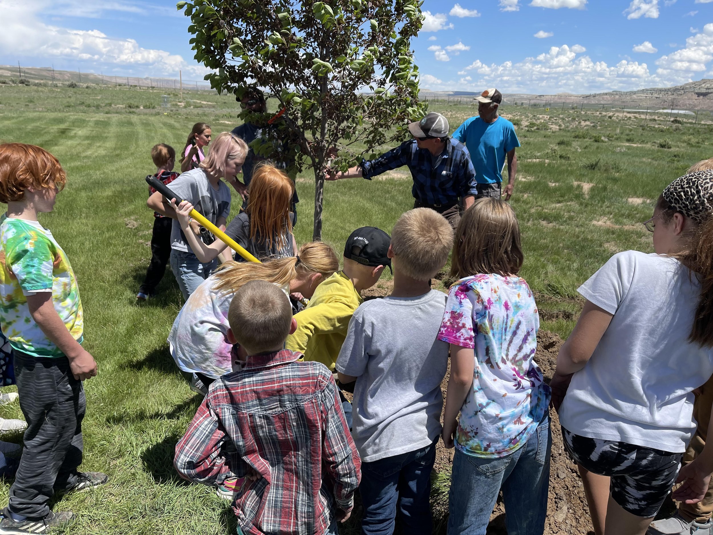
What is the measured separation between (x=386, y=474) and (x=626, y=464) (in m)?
0.97

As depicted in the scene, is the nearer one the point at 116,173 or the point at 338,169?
the point at 338,169

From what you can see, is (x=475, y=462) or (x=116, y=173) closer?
(x=475, y=462)

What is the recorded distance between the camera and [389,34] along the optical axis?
3.91m

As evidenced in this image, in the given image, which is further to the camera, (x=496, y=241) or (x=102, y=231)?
(x=102, y=231)

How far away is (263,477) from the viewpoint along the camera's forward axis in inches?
76.9

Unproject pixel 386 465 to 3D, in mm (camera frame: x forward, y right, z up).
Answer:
(2145, 136, -883)

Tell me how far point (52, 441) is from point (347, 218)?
6834 mm

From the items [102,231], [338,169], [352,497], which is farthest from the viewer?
[102,231]

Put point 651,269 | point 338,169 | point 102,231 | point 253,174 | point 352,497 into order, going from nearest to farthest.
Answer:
1. point 651,269
2. point 352,497
3. point 253,174
4. point 338,169
5. point 102,231

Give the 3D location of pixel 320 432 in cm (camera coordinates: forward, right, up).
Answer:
(189, -14, -65)

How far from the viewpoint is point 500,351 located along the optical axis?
1979 millimetres

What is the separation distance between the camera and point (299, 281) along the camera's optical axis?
9.34 feet

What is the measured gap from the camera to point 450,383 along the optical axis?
2014mm

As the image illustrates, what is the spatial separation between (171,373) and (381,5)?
3491mm

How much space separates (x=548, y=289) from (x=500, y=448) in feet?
14.5

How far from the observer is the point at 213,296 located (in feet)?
9.06

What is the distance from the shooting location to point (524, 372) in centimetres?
206

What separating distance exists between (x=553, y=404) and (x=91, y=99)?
5656cm

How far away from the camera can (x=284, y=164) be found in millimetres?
4336

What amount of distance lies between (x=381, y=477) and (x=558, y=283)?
15.3 feet

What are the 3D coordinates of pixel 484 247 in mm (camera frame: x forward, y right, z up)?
(2049, 545, 84)

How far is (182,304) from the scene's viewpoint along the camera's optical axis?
5406 millimetres
